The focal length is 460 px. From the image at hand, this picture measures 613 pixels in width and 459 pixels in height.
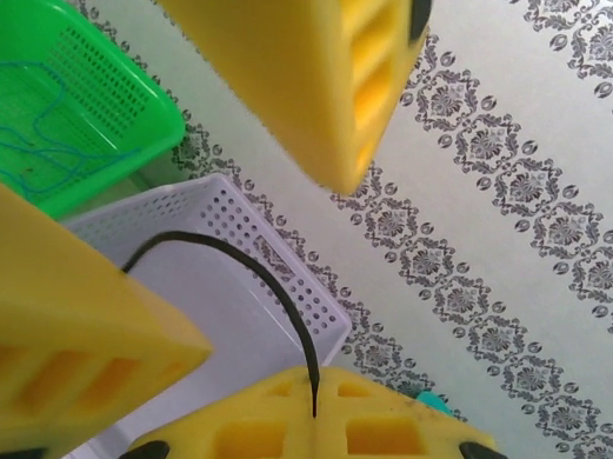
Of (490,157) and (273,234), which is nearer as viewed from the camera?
(490,157)

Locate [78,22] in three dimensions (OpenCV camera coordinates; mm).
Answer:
(-276, -250, 552)

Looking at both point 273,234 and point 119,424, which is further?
point 273,234

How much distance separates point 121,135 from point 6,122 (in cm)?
12.4

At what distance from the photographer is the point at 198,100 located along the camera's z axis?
57.0 centimetres

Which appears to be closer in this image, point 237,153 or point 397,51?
point 397,51

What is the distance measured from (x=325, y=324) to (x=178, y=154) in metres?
0.289

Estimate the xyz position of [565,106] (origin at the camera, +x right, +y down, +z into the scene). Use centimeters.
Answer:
(24.5, -11.6, 42.7)

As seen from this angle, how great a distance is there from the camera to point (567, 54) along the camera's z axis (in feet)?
1.357

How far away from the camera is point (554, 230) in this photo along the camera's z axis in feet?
1.525

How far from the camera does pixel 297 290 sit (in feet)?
1.909

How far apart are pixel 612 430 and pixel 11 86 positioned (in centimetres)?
78.9

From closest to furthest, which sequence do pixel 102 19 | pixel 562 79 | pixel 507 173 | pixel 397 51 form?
pixel 397 51
pixel 562 79
pixel 507 173
pixel 102 19

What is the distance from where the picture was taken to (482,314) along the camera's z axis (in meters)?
0.521

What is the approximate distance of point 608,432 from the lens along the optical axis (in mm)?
508

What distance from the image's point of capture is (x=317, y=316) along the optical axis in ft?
1.909

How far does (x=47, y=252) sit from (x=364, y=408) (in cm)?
5.4

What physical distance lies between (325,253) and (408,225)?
110 millimetres

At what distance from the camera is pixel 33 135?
1.703 ft

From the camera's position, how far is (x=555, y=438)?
1.750ft

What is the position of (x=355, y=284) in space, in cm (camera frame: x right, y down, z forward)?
(6.1, 6.7, 56.8)

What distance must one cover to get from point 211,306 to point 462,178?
31.6cm

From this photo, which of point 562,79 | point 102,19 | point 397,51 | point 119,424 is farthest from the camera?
point 102,19
